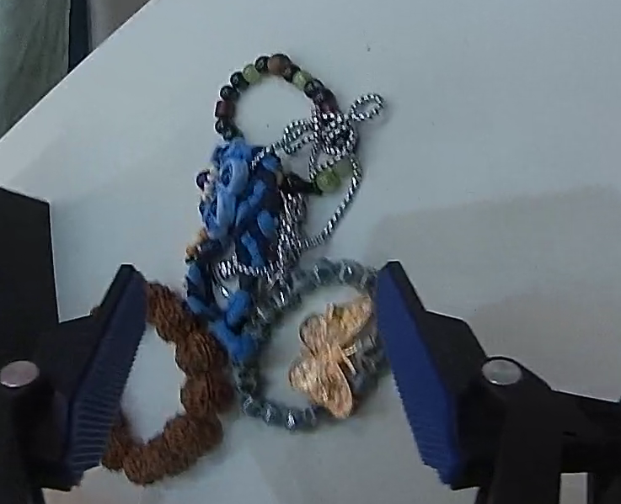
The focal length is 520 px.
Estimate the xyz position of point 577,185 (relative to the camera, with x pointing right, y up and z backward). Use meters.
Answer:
(0.083, 0.017, -0.145)

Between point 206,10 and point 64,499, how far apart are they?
28.9 centimetres

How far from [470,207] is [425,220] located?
0.016 meters

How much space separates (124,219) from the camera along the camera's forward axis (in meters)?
0.257

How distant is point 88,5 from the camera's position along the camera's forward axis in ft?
2.199

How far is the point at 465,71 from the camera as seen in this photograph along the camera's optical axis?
170 millimetres

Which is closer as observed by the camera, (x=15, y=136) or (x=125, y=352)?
(x=125, y=352)

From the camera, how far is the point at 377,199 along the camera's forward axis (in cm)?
18.4

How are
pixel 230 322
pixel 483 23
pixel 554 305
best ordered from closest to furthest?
1. pixel 554 305
2. pixel 483 23
3. pixel 230 322

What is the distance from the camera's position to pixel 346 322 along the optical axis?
0.179m

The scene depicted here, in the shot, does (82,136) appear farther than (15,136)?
No

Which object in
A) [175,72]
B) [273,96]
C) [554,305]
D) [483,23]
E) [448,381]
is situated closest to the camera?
[448,381]

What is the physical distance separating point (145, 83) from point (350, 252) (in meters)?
0.161

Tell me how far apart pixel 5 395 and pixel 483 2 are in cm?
18.8

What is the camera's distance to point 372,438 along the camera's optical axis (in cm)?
17.1

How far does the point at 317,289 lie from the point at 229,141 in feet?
0.251

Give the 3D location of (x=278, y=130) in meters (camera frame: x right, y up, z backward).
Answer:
(-0.013, 0.051, -0.212)

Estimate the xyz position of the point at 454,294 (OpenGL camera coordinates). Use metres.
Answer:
(0.047, -0.015, -0.164)

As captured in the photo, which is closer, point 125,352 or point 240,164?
point 125,352

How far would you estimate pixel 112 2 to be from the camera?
2.271 feet

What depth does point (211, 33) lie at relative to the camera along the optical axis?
0.245 metres

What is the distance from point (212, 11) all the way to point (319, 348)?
0.180 m

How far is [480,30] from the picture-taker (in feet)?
0.551
